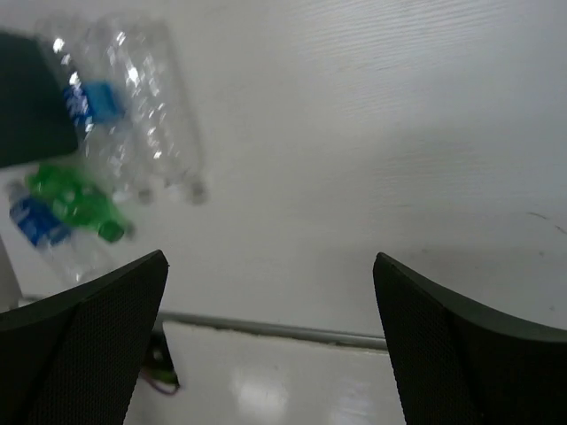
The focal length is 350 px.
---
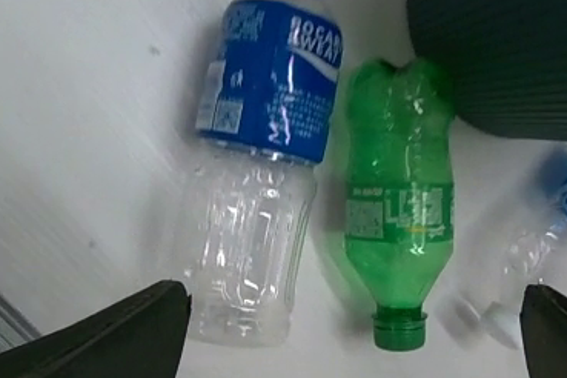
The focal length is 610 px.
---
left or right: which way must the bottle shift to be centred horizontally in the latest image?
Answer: Left
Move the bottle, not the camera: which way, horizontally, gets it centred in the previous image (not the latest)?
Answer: Right
